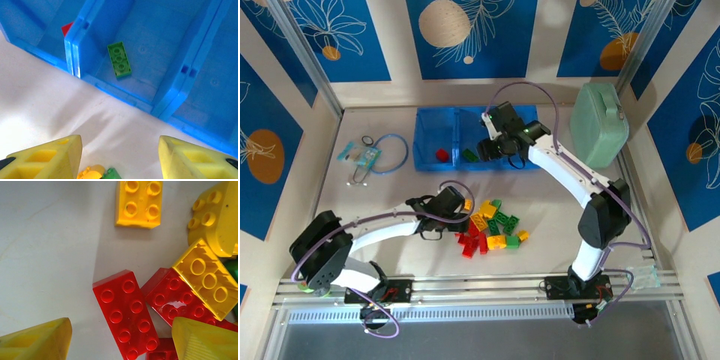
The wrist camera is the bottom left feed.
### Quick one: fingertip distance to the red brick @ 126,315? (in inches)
0.4 inches

